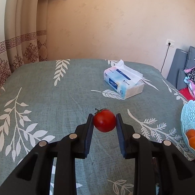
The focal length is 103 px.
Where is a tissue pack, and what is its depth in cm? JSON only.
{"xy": [123, 84], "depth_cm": 31.0}
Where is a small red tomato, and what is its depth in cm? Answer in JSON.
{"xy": [104, 120], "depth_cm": 10.8}
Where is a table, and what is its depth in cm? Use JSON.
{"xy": [47, 94], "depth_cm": 28.9}
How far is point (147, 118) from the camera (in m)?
0.268
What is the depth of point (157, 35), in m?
1.030
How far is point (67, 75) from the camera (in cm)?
37.6
